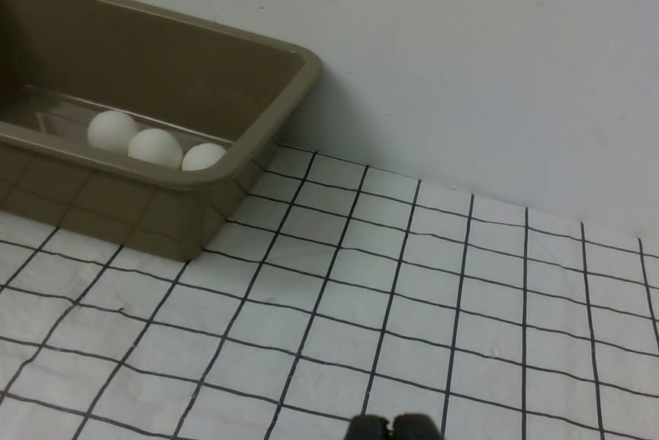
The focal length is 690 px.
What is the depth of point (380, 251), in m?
0.53
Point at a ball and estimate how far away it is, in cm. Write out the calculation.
Location: (114, 128)
Edge pixels: (89, 125), (134, 135)
Size in pixels = sqrt((134 - 89)^2 + (135 - 125)^2) = 46 px
Actual size: about 3.4 cm
Depth = focal length * actual size / size in pixels = 690 * 3.4 / 46 = 51.0 cm
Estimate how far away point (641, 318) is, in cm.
51.3
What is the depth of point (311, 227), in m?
0.54
